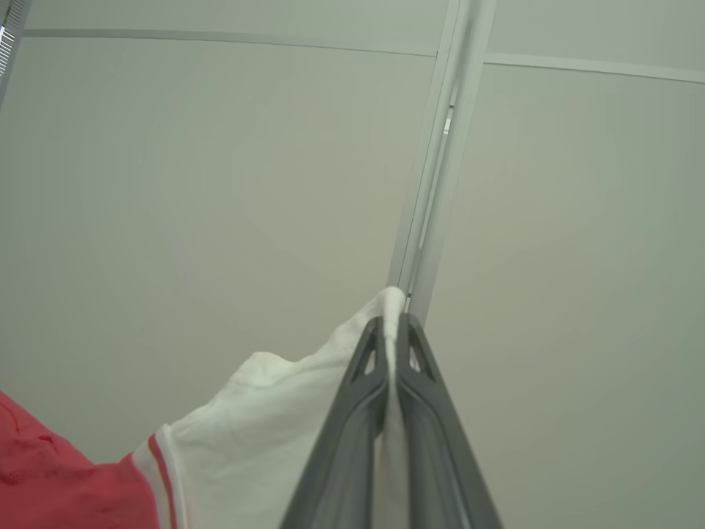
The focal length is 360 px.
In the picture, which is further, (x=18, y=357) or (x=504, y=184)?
(x=18, y=357)

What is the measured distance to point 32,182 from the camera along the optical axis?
2.889 feet

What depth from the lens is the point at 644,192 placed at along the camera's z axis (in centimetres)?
46.9

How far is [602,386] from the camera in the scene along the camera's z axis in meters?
0.457

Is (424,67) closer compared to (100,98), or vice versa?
(424,67)

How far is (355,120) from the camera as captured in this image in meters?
0.638

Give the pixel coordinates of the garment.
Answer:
(272,434)

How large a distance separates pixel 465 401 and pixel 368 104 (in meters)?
0.510

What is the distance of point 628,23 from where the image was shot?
51.3 cm

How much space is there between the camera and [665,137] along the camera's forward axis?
47.0 centimetres

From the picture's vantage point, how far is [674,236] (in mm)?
449

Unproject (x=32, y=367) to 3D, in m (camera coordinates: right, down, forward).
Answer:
(-0.696, 0.225, 0.818)

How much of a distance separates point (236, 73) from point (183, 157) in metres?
0.190

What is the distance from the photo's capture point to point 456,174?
555mm

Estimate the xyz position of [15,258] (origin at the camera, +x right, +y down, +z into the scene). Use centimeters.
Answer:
(-77.0, -1.3, 88.0)

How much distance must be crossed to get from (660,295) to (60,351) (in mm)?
1102

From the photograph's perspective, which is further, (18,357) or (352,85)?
(18,357)

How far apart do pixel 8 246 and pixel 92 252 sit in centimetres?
24.7
